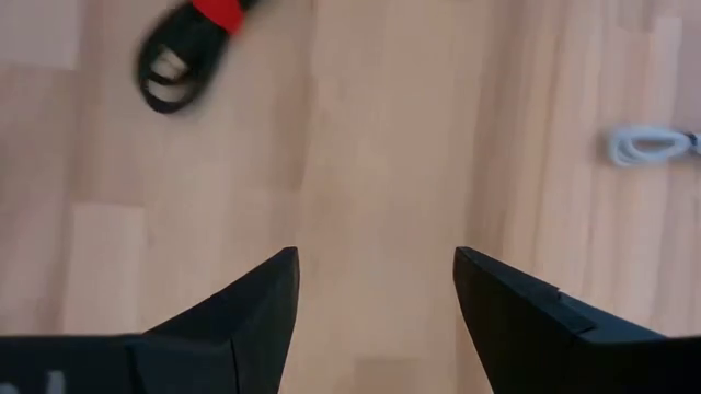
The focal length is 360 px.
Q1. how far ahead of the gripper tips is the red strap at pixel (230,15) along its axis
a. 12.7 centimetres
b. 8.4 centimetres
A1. a

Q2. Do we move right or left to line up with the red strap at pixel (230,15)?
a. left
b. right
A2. a

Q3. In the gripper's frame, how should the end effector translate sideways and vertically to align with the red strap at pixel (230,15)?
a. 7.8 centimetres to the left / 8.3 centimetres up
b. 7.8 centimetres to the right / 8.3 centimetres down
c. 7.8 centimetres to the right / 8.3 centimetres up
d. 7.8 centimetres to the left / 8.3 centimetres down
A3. a

